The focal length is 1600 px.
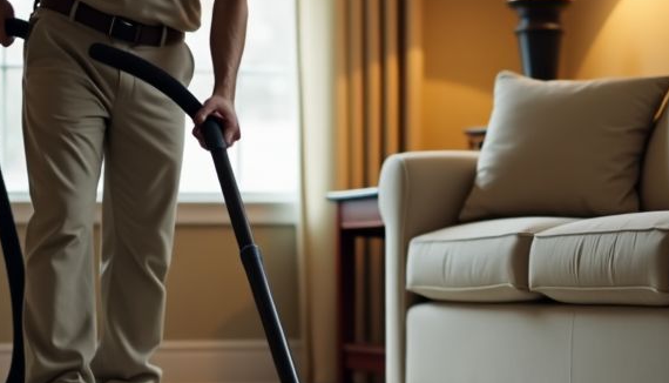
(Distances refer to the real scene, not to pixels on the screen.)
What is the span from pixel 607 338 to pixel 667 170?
70 cm

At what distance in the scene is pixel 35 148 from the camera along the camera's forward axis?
3171 mm

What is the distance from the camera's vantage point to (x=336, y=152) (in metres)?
5.36

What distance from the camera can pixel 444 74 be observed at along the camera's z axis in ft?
18.6

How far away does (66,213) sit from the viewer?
10.3ft

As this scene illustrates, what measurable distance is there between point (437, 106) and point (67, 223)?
2.68 m

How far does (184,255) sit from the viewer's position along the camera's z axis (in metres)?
5.37

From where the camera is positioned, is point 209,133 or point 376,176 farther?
point 376,176

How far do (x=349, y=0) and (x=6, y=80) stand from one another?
46.4 inches

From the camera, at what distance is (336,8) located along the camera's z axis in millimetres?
5389

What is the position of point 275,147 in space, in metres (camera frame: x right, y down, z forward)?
(-0.21, -0.15, 5.56)

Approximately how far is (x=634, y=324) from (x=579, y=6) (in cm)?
267

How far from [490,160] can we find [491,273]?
21.7 inches

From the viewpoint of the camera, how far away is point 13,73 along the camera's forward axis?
17.4 ft

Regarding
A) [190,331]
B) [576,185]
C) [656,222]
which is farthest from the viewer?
[190,331]

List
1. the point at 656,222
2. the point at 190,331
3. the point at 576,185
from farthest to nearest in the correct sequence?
the point at 190,331
the point at 576,185
the point at 656,222

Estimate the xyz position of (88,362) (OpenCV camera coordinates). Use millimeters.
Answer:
(-486, 337, 3193)

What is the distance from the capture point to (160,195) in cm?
329

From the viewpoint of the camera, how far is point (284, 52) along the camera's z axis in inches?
220

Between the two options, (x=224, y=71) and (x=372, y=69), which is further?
(x=372, y=69)

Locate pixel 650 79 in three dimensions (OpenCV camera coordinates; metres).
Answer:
(0.77, -0.27, 3.89)

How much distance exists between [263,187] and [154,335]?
2260 millimetres

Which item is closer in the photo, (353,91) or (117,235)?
(117,235)
